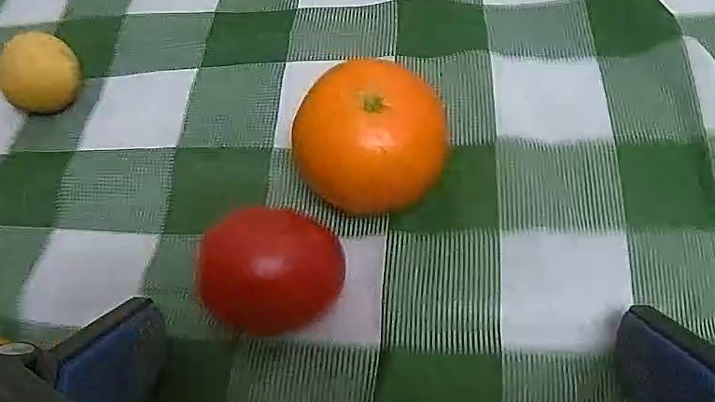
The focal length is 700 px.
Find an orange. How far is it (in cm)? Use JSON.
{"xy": [369, 127], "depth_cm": 15.9}
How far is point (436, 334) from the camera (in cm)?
15.1
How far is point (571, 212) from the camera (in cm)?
16.8
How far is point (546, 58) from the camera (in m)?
0.201
